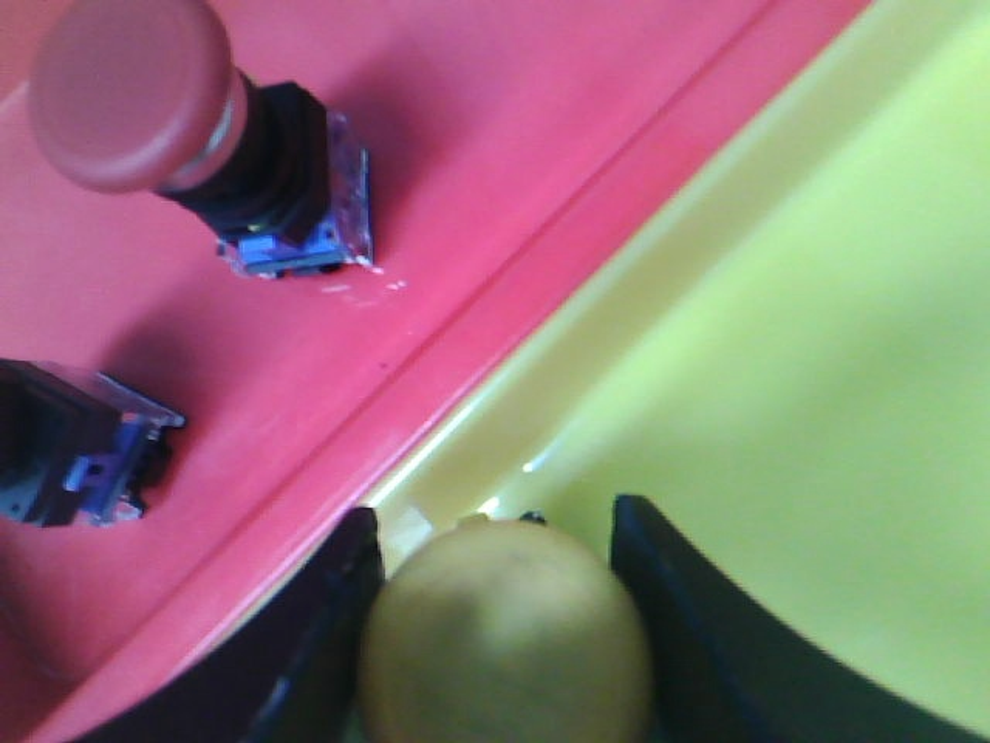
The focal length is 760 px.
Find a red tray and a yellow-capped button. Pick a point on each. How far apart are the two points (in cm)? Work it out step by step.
Red tray: pixel (511, 140), depth ≈ 19.4 cm
Yellow-capped button: pixel (501, 644), depth ≈ 9.3 cm
Gap across the image ≈ 9.0 cm
Depth gap = 19.4 - 9.3 = 10.1 cm
Distance = sqrt(gap across the image^2 + depth gap^2) = sqrt(9.0^2 + 10.1^2) = 13.5 cm
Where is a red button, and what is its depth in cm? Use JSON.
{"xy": [130, 92], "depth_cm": 12.7}
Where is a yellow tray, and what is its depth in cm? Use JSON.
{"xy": [805, 339], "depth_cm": 17.6}
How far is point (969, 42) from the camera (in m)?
0.176
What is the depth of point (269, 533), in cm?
16.4
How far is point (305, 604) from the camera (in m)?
0.085
